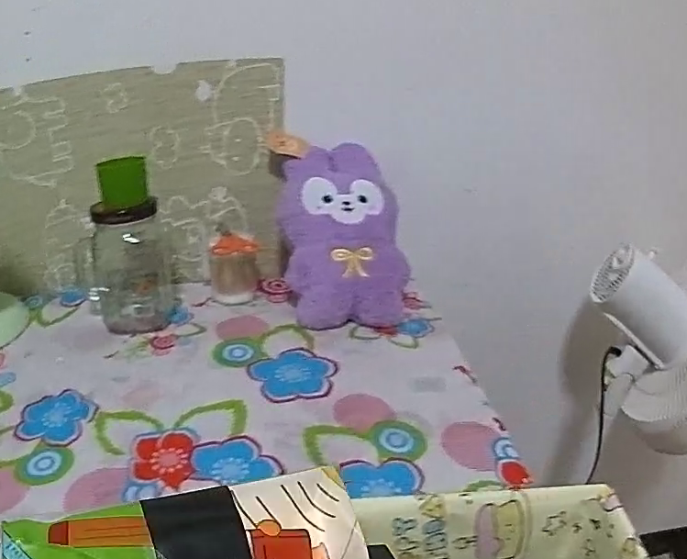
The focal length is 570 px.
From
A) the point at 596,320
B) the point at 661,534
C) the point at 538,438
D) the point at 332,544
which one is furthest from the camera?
the point at 661,534

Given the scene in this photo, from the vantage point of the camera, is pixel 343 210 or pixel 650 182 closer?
pixel 343 210

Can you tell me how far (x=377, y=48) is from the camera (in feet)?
2.15

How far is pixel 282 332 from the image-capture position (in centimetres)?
59.5

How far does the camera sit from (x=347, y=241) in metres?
0.60

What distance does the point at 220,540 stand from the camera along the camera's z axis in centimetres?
9.3

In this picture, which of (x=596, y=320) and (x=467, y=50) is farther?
(x=596, y=320)

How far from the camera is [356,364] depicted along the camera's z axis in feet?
1.77

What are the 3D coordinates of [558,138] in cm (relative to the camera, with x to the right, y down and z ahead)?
(30.4, -20.4, 73.3)

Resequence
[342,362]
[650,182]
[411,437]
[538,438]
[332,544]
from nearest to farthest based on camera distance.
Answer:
[332,544], [411,437], [342,362], [650,182], [538,438]

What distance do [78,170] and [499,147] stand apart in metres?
0.54

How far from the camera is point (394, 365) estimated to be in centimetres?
54.4

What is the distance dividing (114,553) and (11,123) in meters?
0.67

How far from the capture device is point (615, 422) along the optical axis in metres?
0.73

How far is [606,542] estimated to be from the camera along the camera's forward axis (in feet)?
0.80

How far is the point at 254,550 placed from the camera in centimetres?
9.4

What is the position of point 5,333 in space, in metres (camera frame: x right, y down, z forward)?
(-0.381, 0.050, 0.561)

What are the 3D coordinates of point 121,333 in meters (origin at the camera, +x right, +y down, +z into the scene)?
(-0.240, 0.055, 0.579)

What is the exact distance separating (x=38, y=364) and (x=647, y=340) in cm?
73.1

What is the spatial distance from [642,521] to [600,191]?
820mm

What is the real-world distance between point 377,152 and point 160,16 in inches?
12.03

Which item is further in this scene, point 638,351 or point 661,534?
point 661,534

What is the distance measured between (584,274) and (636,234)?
0.11 meters
